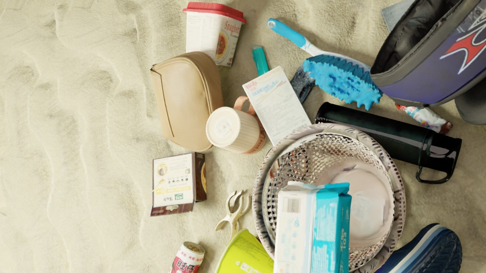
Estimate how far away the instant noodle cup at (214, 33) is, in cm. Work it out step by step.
Edge pixels: (218, 3), (218, 65)
Real span across the view ≈ 13.5 cm
Span in pixels = 65 − 3 = 62 px
Focal length ≈ 420 px
Distance = focal length × real span ÷ span in pixels = 420 × 13.5 ÷ 62 = 91.5 cm
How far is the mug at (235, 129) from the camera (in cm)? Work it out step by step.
Edge pixels: (222, 106), (247, 154)
Real span across the view ≈ 10.8 cm
Span in pixels = √((247 − 222)² + (154 − 106)²) = 54 px
Distance = focal length × real span ÷ span in pixels = 420 × 10.8 ÷ 54 = 84.0 cm
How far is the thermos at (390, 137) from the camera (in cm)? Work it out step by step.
Edge pixels: (315, 121), (456, 165)
Real span across the view ≈ 25.7 cm
Span in pixels = √((456 − 315)² + (165 − 121)²) = 148 px
Distance = focal length × real span ÷ span in pixels = 420 × 25.7 ÷ 148 = 72.9 cm
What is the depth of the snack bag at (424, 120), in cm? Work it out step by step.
Edge pixels: (397, 104), (444, 134)
Real span across the view ≈ 9.6 cm
Span in pixels = √((444 − 397)² + (134 − 104)²) = 56 px
Distance = focal length × real span ÷ span in pixels = 420 × 9.6 ÷ 56 = 72.0 cm
